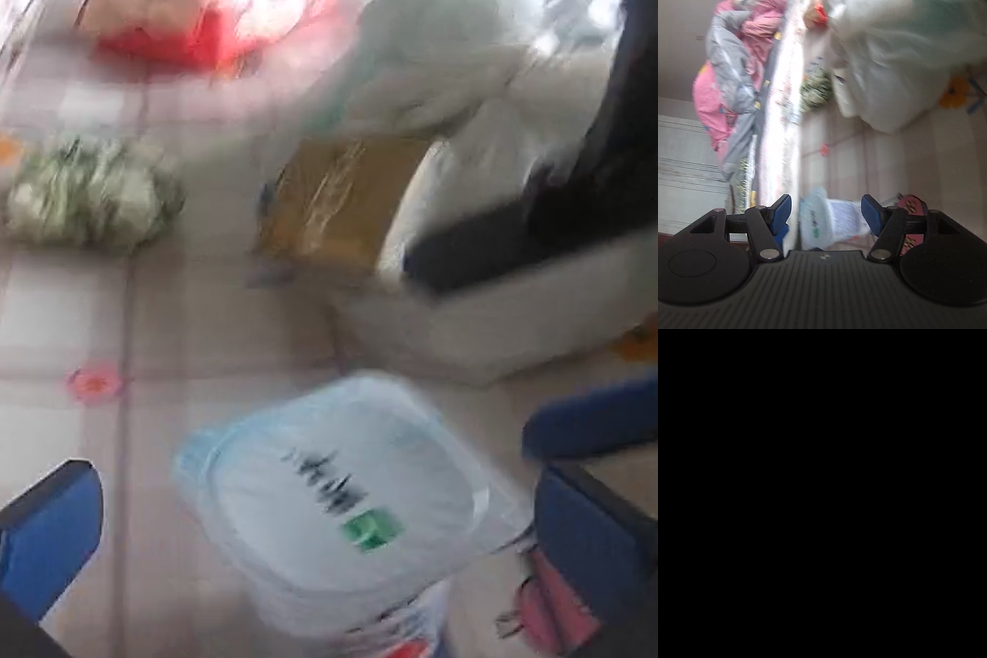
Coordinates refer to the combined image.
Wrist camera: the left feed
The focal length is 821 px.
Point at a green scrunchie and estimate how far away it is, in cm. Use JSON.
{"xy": [97, 193], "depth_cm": 34.6}
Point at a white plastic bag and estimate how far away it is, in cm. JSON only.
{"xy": [476, 40], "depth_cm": 32.5}
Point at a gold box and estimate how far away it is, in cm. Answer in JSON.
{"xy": [355, 199], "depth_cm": 30.6}
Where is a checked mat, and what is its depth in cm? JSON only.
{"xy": [47, 347], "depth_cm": 30.4}
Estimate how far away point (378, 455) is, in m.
0.184
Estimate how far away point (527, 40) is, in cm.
31.2
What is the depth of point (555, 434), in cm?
19.9
